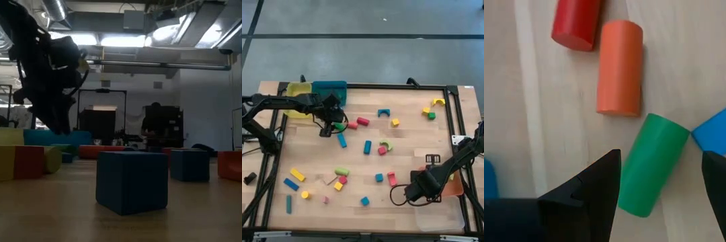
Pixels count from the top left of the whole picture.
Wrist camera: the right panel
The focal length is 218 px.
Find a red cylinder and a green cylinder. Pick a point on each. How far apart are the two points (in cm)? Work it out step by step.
Red cylinder: pixel (576, 24), depth ≈ 14.6 cm
Green cylinder: pixel (650, 164), depth ≈ 13.2 cm
Difference across the image ≈ 10.4 cm
Depth difference = 14.6 − 13.2 = 1.4 cm
Distance = √(difference across the image² + depth difference²) = √(10.4² + 1.4²) = 10.5 cm
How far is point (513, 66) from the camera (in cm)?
17.7
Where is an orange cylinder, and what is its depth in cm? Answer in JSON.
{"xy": [620, 67], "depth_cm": 13.8}
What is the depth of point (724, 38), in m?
0.16
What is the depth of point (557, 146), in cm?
16.7
